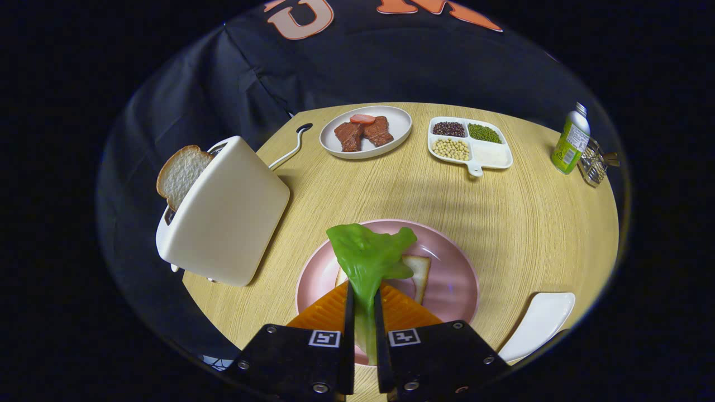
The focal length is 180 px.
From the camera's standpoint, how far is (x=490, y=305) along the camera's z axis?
0.146 m

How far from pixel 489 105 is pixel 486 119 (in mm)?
143

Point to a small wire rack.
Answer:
(593, 163)

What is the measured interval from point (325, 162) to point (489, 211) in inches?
12.37

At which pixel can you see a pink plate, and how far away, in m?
(452, 268), 0.175 m

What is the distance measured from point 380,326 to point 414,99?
2.226 feet

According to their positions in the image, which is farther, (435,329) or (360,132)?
(360,132)

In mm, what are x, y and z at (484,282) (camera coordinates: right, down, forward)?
(146, 102, 167)

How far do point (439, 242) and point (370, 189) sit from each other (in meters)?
0.148

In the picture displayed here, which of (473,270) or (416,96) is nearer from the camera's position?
(473,270)

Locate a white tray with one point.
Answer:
(539,324)

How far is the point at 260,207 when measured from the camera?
241mm

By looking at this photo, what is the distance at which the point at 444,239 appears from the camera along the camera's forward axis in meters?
0.184

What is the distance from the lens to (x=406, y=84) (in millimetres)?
459

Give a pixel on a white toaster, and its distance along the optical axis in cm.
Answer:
(223, 214), 18.1 cm

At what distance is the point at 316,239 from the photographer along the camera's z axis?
0.264 metres

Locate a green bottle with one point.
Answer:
(571, 139)

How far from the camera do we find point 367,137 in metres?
0.352

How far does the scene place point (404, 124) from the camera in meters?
0.352

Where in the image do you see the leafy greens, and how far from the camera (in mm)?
(370,257), 142 mm

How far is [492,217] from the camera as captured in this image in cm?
20.9

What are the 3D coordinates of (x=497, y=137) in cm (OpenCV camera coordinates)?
(27.2, -16.4, 26.8)
